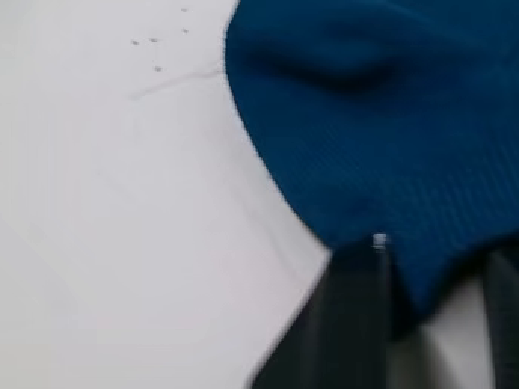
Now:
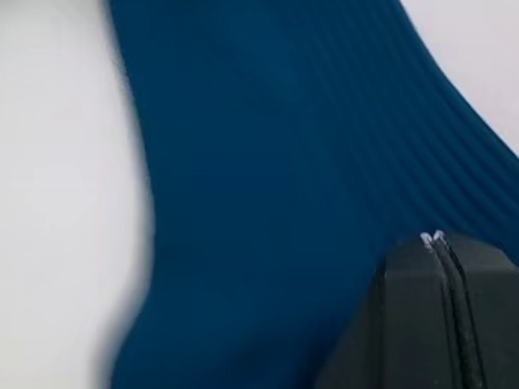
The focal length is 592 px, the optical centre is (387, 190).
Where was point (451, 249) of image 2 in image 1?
on the gripper
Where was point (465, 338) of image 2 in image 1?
on the gripper
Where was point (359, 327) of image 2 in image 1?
on the gripper
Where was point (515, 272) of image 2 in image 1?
on the gripper
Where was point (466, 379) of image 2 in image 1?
on the gripper
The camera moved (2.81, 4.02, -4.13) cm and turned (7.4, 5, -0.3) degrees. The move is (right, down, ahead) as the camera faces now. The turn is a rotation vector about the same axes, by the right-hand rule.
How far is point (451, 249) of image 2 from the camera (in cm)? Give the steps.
In image 1: it moves with the camera, so can't triangulate
Depth ≈ 8.4 cm
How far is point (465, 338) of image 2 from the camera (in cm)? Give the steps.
In image 1: it moves with the camera, so can't triangulate
Depth ≈ 6.5 cm
